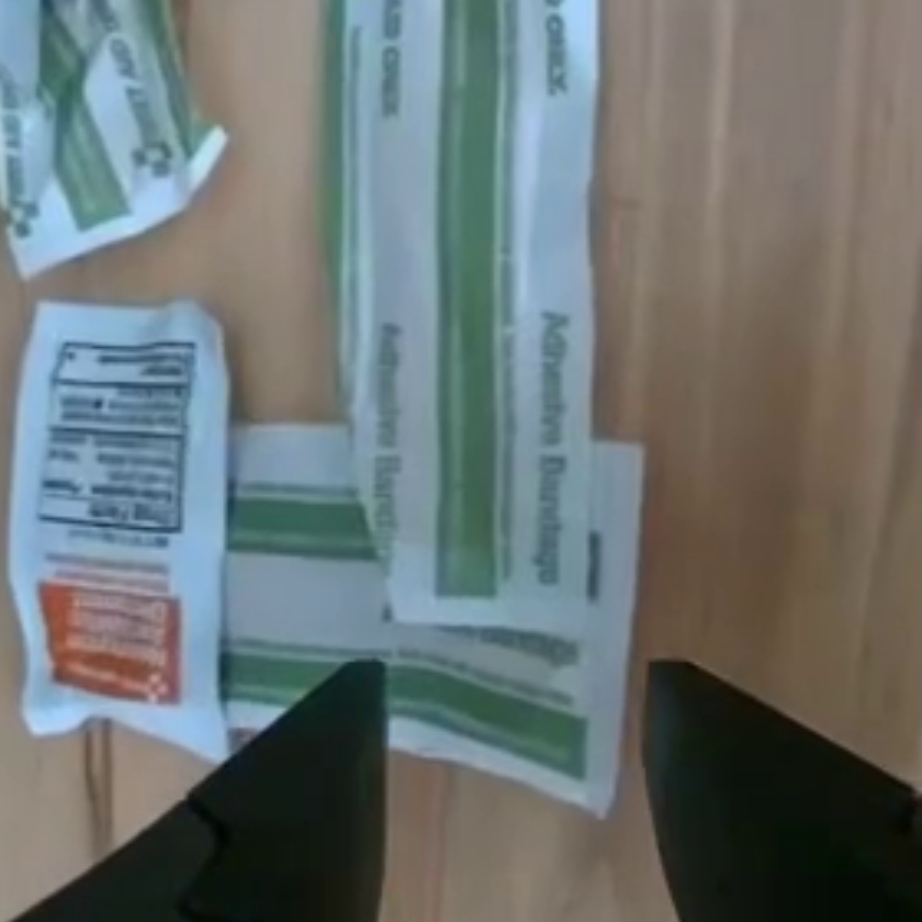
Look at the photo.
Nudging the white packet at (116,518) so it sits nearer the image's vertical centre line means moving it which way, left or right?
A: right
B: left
A

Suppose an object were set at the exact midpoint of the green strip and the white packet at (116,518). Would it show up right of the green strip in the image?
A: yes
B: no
B

